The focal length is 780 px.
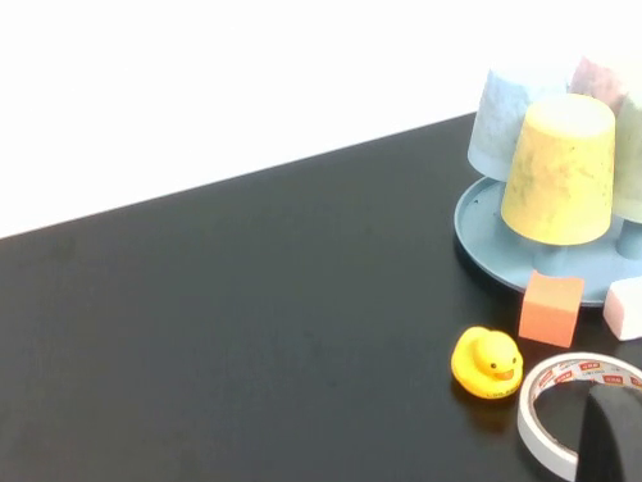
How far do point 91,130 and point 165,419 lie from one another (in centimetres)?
25.5

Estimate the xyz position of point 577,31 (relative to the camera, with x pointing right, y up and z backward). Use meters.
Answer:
(0.280, 0.229, -0.848)

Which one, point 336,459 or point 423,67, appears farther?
point 423,67

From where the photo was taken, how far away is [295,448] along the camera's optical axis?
1.573ft

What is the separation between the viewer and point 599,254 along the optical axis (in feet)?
2.088

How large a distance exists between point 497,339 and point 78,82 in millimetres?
364

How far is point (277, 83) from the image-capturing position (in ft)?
2.274

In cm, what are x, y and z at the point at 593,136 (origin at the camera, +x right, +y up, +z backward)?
(18.7, 7.2, -53.1)

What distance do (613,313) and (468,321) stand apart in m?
0.105

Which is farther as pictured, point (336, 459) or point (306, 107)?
point (306, 107)

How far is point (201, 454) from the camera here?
0.475 metres

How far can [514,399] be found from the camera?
1.672 feet

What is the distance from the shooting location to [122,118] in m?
0.637

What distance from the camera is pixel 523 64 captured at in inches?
23.48

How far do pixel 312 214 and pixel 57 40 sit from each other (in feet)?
0.797

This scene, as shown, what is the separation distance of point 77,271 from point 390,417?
0.276 meters

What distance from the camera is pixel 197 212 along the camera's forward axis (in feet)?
2.237

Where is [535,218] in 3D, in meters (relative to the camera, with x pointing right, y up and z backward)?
(0.157, 0.017, -0.569)

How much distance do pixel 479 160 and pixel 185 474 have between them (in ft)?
1.121

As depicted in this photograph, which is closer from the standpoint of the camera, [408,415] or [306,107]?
[408,415]

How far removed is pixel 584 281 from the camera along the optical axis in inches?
23.99
